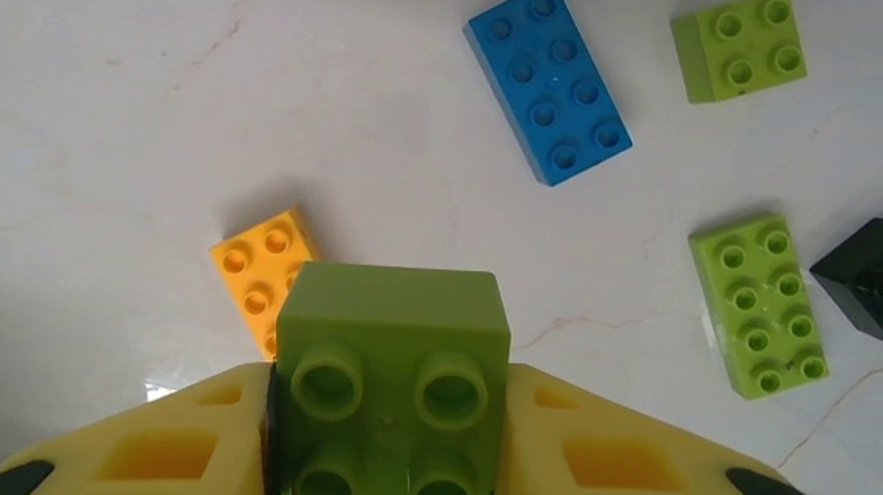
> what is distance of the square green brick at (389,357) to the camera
Maybe 0.082 m.
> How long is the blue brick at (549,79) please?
Roughly 0.063 m at its longest.
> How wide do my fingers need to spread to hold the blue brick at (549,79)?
0.034 m
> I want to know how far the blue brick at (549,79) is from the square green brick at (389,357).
I'd say 0.148 m.
